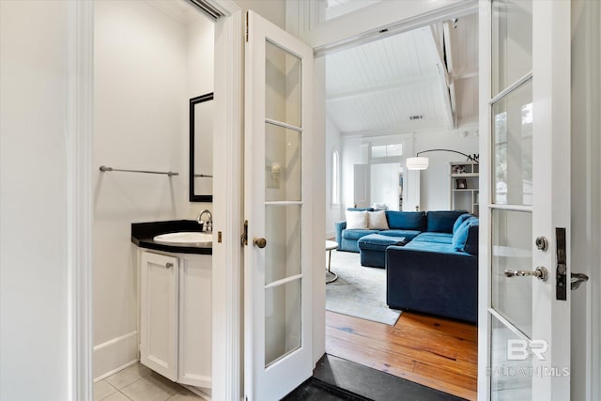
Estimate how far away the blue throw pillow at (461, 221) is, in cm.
427.0
